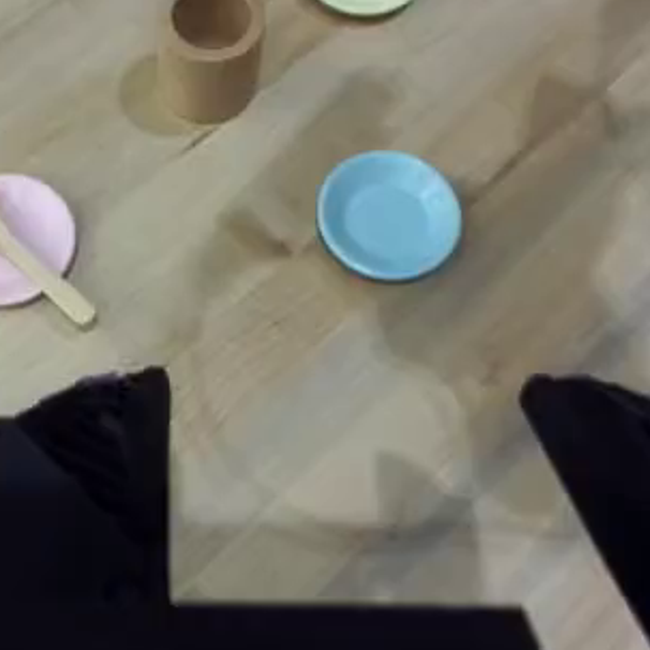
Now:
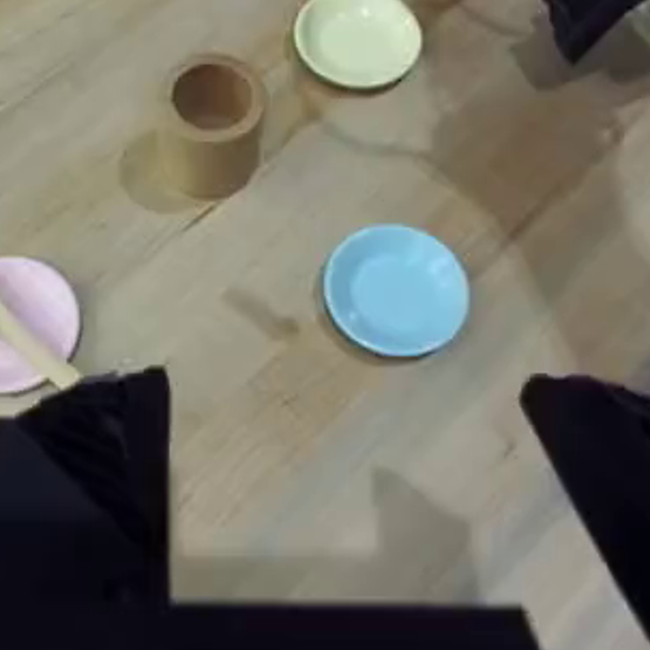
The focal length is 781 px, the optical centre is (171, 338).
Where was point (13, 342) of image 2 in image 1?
[11, 256]
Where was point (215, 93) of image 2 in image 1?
[215, 14]
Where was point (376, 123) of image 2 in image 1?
[376, 51]
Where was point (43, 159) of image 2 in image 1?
[44, 80]
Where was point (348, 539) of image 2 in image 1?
[331, 453]
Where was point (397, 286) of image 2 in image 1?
[391, 212]
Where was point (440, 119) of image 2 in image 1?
[441, 48]
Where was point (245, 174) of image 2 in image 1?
[243, 100]
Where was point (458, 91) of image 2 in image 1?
[460, 20]
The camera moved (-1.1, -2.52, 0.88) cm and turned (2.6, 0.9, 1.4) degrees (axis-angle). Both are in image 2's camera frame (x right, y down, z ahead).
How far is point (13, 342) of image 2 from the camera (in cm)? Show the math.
Match in image 1: (11, 256)
Lens distortion: small
With the camera's turn undone = (11, 256) rotated by (-2.6, -0.9, -1.4) degrees = (-3, 296)
Parallax in y = 296 - 342 = -46 px
Pixels from centre = 296 - 338 = -42 px
Depth = (focal length * move down - pixels from centre * move ahead) / parallax = (781 * (-2.52) - (-42) * 0.88) / (-46) = (-1968.12 - (-36.96)) / (-46) = -1931.16 / (-46) = 42.0 cm
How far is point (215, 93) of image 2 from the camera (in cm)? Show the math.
Match in image 1: (215, 14)
Lens distortion: small
With the camera's turn undone = (215, 14) rotated by (-2.6, -0.9, -1.4) degrees = (195, 54)
Parallax in y = 54 - 93 = -39 px
Pixels from centre = 54 - 338 = -284 px
Depth = (focal length * move down - pixels from centre * move ahead) / parallax = (781 * (-2.52) - (-284) * 0.88) / (-39) = (-1968.12 - (-249.92)) / (-39) = -1718.2 / (-39) = 44.1 cm
